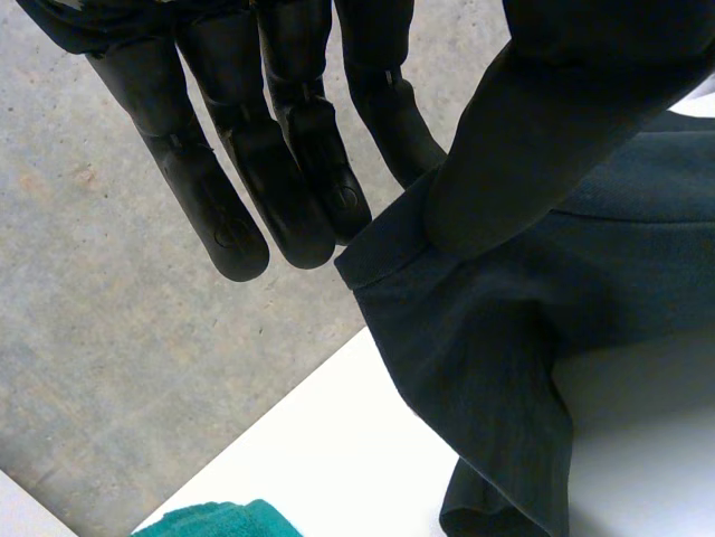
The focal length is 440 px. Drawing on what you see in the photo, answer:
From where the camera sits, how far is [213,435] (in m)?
0.637

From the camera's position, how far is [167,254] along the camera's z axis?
1.985ft

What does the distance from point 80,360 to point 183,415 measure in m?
0.155

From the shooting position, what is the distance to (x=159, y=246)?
0.601 metres

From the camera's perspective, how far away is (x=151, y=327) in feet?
1.985

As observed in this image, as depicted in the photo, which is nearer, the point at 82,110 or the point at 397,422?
the point at 397,422

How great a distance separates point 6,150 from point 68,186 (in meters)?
0.080

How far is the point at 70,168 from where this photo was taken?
568mm

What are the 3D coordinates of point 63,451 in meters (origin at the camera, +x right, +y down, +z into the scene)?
(-0.398, 0.241, 0.586)

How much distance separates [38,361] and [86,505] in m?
0.209

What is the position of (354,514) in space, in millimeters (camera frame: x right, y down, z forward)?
(-3, 183, 330)

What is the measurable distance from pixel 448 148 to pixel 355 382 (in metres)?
0.403

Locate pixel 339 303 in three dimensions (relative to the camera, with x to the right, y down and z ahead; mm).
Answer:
(-30, 48, 674)

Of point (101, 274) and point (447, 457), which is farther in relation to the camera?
point (101, 274)

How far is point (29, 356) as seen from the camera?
1.865 ft

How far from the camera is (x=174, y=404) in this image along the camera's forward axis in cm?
61.9

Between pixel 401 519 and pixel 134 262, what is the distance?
0.484m

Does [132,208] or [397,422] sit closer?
[397,422]

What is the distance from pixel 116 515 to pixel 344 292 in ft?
1.469

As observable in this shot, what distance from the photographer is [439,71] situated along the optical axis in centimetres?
69.3

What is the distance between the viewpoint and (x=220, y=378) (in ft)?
2.080

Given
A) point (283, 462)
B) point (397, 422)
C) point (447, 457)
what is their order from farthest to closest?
1. point (283, 462)
2. point (397, 422)
3. point (447, 457)

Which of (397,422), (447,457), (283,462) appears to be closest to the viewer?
(447,457)
